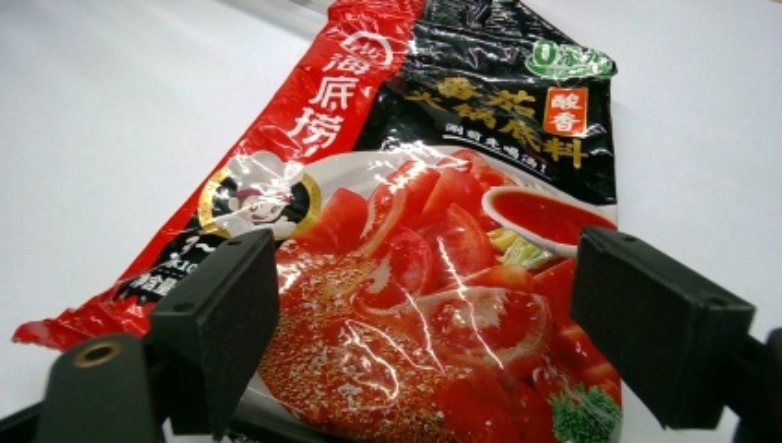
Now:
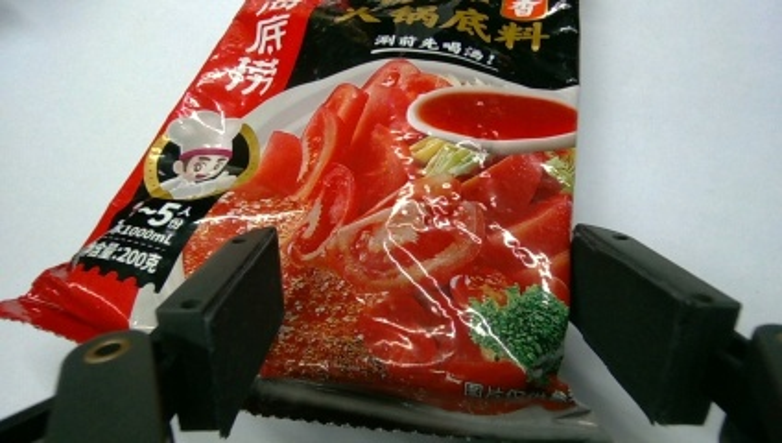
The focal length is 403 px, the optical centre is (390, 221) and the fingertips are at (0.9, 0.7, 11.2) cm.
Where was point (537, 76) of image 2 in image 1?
[581, 191]
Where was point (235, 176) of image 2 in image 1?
[294, 223]
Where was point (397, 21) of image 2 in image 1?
[461, 115]
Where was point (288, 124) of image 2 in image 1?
[354, 184]
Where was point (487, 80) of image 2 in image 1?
[544, 186]
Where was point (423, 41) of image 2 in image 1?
[487, 139]
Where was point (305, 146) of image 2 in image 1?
[371, 208]
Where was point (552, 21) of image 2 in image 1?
[590, 141]
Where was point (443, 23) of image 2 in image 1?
[501, 127]
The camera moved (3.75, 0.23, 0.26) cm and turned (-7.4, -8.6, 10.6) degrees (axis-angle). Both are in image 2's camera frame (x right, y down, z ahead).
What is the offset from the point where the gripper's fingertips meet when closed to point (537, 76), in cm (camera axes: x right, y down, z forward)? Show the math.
Same point in image 1: (581, 191)
Lens distortion: small
With the camera's turn undone = (581, 191) rotated by (7.4, 8.6, -10.6) degrees = (652, 88)
Disparity in x = 652 - 537 = 115 px
Pixels from centre = 652 - 390 = 262 px
Depth = (focal length · move right - pixels from centre · move ahead) / disparity = (403 · 3.75 - 262 · 0.26) / 115 = (1511.25 - 68.12) / 115 = 1443.13 / 115 = 12.5 cm
Right of the camera = (x - centre x) · depth / focal length = (537 - 390) · 12.5 / 403 = 4.6 cm
Down from the camera = (y - centre y) · depth / focal length = (76 - 221) · 12.5 / 403 = -4.5 cm
Offset = (right, down, depth) - fingertips = (4.6, -4.5, 12.5) - (0.9, 0.7, 11.2) = (3.7, -5.2, 1.3) cm
Between the fingers? no
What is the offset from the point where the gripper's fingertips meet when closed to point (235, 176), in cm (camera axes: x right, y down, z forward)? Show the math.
Same point in image 1: (294, 223)
Lens distortion: small
With the camera's turn undone = (294, 223) rotated by (7.4, 8.6, -10.6) degrees = (353, 183)
Disparity in x = 353 - 235 = 118 px
Pixels from centre = 353 - 390 = -37 px
Depth = (focal length · move right - pixels from centre · move ahead) / disparity = (403 · 3.75 - (-37) · 0.26) / 118 = (1511.25 - (-9.62)) / 118 = 1520.87 / 118 = 12.9 cm
Right of the camera = (x - centre x) · depth / focal length = (235 - 390) · 12.9 / 403 = -5.0 cm
Down from the camera = (y - centre y) · depth / focal length = (176 - 221) · 12.9 / 403 = -1.4 cm
Offset = (right, down, depth) - fingertips = (-5.0, -1.4, 12.9) - (0.9, 0.7, 11.2) = (-5.9, -2.1, 1.7) cm
Between the fingers? no
